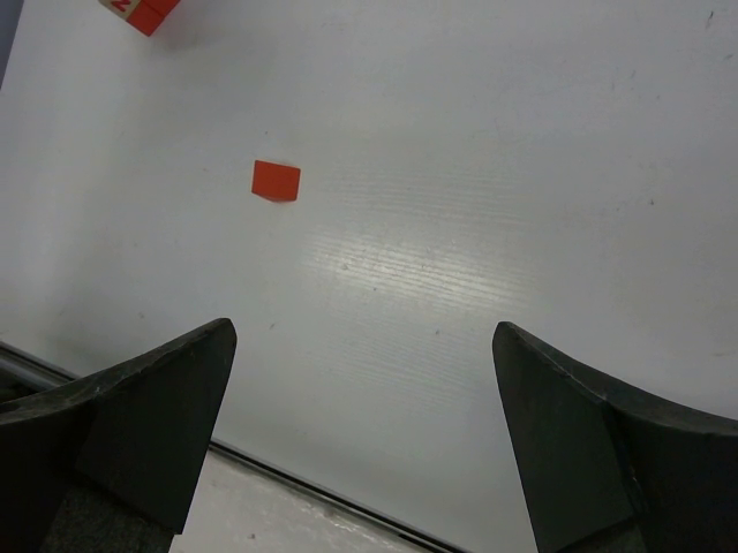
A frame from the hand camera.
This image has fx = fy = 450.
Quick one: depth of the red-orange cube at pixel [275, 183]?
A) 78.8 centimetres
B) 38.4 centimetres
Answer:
B
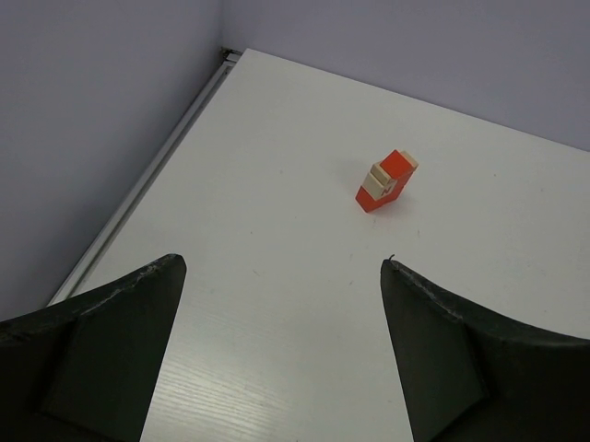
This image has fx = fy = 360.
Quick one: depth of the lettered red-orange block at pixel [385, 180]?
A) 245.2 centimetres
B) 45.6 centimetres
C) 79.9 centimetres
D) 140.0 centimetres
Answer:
B
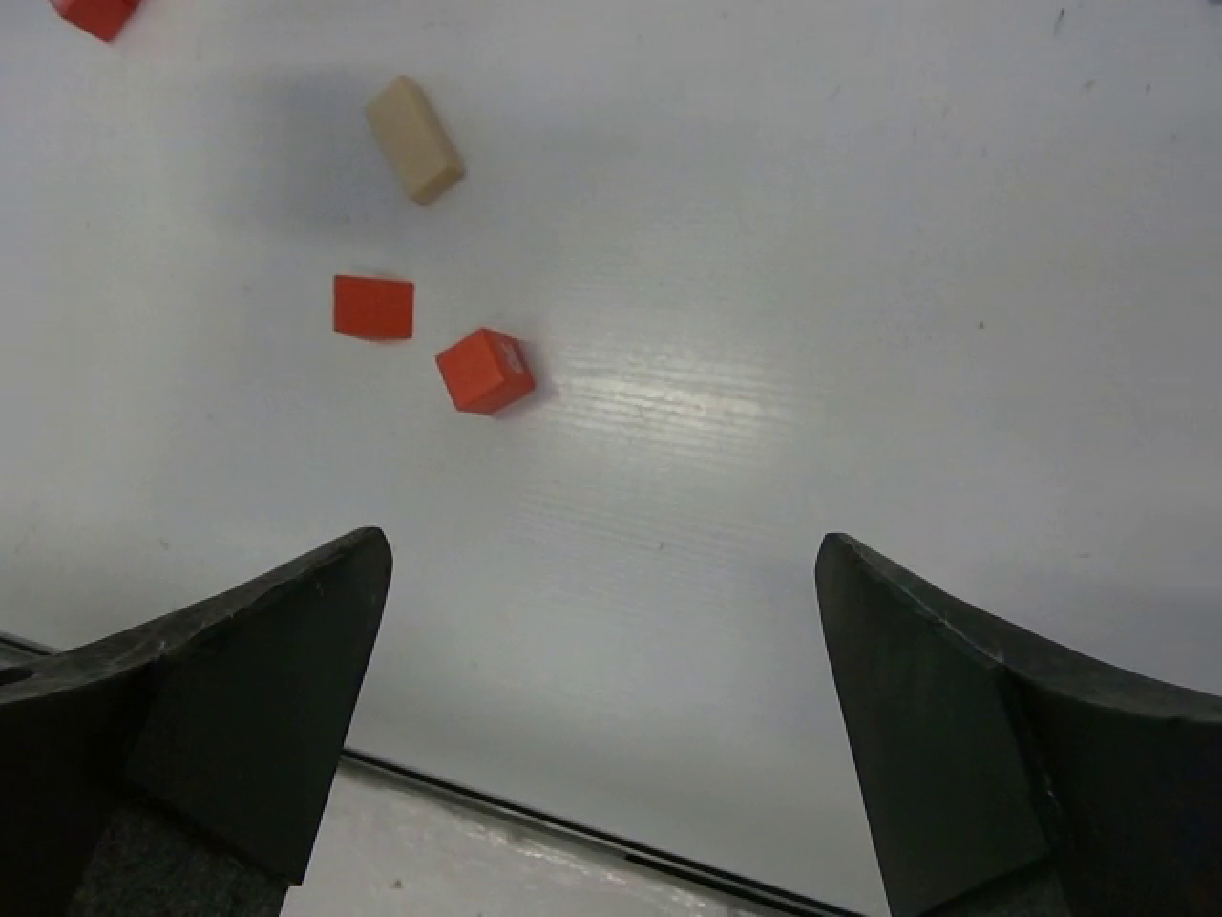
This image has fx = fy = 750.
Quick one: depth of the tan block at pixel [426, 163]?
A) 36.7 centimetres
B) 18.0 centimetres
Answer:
A
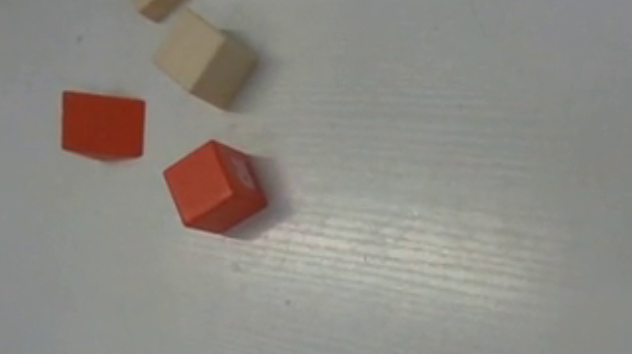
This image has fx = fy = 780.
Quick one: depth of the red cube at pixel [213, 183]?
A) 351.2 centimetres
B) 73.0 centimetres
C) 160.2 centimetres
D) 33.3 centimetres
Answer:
D
